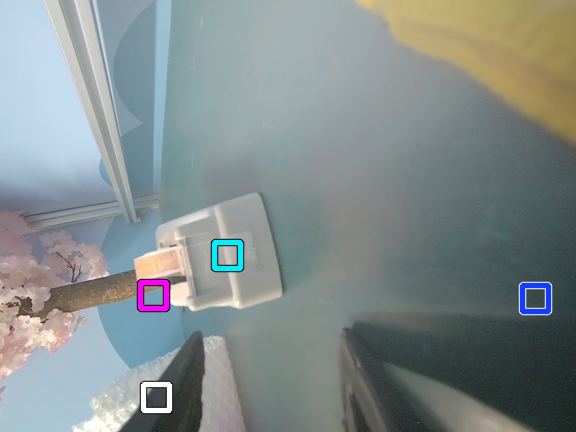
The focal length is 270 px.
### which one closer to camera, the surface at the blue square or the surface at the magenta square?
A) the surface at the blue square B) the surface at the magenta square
A)

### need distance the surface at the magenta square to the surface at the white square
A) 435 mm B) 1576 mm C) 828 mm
C)

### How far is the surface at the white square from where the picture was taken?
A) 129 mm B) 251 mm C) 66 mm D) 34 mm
C)

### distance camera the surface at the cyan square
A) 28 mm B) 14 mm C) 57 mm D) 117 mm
D)

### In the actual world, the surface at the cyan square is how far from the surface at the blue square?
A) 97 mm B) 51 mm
A)

